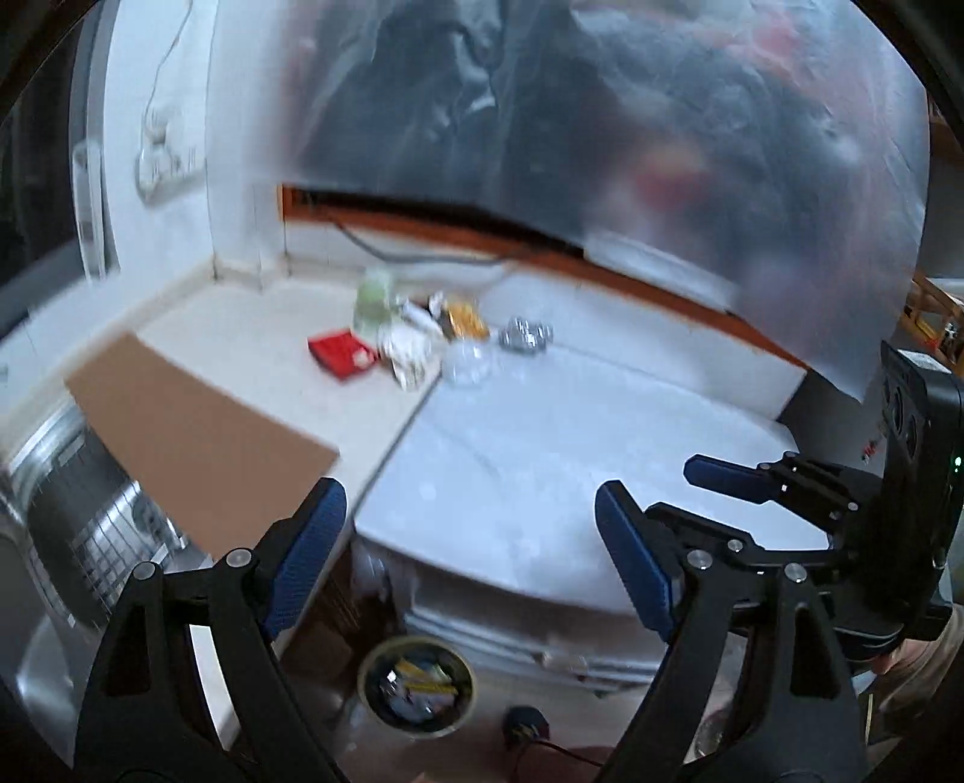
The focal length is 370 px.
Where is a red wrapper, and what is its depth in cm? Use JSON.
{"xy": [341, 356], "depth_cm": 50.9}
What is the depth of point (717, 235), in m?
0.409
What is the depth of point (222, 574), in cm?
6.0
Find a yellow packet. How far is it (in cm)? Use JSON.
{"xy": [464, 320], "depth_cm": 58.6}
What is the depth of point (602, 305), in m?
0.567
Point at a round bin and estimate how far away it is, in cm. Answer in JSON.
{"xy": [416, 687], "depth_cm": 70.1}
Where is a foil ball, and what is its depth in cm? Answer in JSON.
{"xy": [526, 335], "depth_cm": 60.7}
